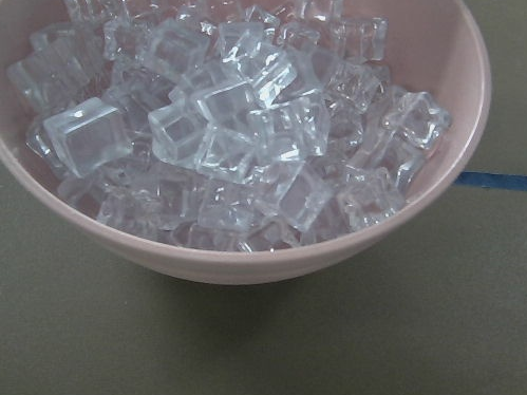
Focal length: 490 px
Question: how far away is the ice at pixel (88,136) from the camera in this shot
Answer: 18.5 centimetres

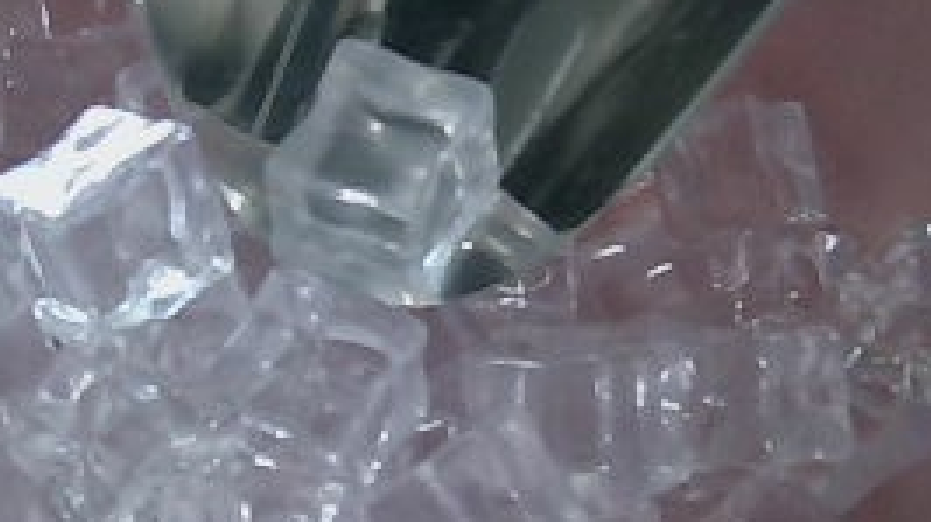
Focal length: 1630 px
Question: how far away is the ice at pixel (117,222) from the camera in this shot
Answer: 21.7 centimetres

